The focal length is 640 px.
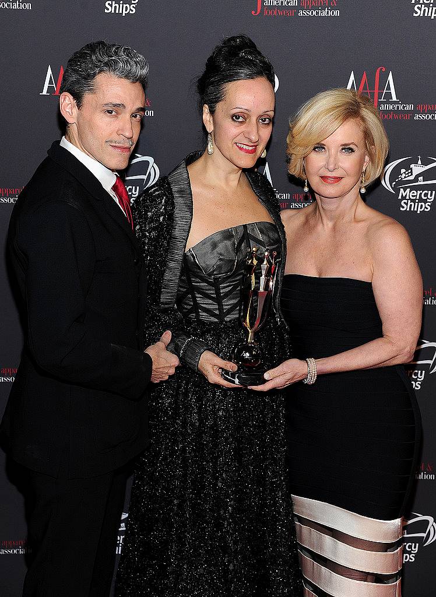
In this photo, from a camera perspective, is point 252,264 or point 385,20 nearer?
point 252,264

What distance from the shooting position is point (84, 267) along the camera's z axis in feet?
5.58

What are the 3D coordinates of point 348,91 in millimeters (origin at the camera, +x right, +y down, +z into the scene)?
(466, -742, 2303)

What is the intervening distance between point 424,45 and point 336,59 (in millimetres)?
386

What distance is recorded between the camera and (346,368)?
2.25m

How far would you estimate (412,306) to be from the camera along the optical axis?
222cm

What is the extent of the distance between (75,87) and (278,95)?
3.75 feet

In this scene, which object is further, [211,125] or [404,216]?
[404,216]

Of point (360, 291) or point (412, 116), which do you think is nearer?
point (360, 291)

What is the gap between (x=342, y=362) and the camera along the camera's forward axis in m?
2.25

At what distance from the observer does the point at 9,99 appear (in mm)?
2678

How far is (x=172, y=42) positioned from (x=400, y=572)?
2.27 meters

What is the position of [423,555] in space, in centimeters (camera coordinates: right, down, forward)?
(102, 128, 320)

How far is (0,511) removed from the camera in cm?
301

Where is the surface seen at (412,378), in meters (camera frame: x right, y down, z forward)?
(0.93, 0.38, 3.08)

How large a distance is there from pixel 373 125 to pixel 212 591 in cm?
173

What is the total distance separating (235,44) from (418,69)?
966 mm

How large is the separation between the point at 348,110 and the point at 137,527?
1660mm

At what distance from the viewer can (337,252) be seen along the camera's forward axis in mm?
2320

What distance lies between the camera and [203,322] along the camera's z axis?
2287 millimetres

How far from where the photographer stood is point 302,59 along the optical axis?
2.74m
